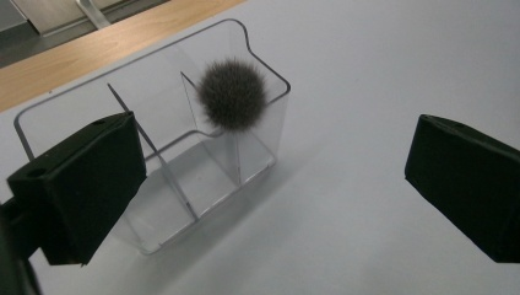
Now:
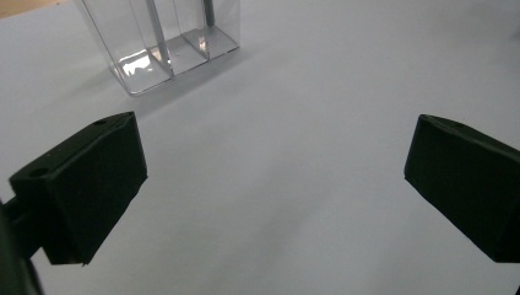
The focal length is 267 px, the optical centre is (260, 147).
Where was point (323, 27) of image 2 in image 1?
[377, 119]
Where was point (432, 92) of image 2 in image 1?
out of view
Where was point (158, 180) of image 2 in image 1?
out of view
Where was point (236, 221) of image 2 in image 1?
out of view
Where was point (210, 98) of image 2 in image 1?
[246, 253]
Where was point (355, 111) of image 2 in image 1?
[436, 269]
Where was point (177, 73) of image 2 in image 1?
[202, 212]
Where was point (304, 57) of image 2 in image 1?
[360, 172]
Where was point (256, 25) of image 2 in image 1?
[294, 118]
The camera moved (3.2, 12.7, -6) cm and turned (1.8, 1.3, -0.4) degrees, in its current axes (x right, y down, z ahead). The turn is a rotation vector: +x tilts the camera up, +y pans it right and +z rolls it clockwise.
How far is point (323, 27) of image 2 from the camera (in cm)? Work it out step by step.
Match in image 1: (377, 119)
Lens distortion: small
Without the rotation = (377, 119) rotated by (-1.8, -1.3, 0.4) degrees = (370, 128)
Shift in y = 128 − 27 = 101 px
Pixels from centre = 128 − 147 = -19 px
Depth = (focal length × move down − pixels from centre × move ahead) / shift = (267 × 12.7 − (-19) × (-6)) / 101 = (3390.9 − 114) / 101 = 3276.9 / 101 = 32.4 cm
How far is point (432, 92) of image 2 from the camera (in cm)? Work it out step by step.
Match in image 1: out of view, so can't triangulate
Depth by eye ≈ 26.5 cm
